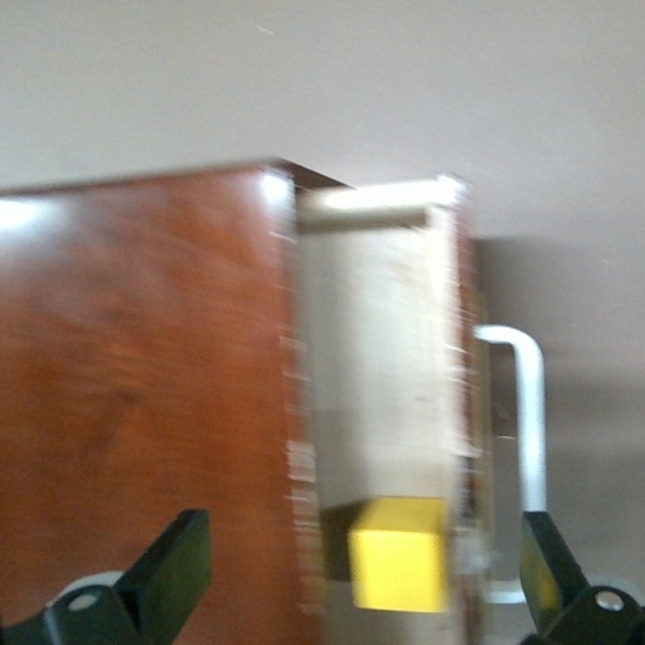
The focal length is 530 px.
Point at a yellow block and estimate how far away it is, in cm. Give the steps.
Location: (398, 554)
Endpoints: (397, 497), (398, 611)
Apparent span = √((398 - 397)² + (611 - 497)²) = 114 px
Real span ≈ 6.1 cm
Depth = focal length · real span / apparent span = 530 · 6.1 / 114 = 28.4 cm
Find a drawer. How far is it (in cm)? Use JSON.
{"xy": [375, 386], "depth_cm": 32.0}
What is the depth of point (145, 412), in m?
0.285
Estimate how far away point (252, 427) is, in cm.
27.2
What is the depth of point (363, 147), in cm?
45.1
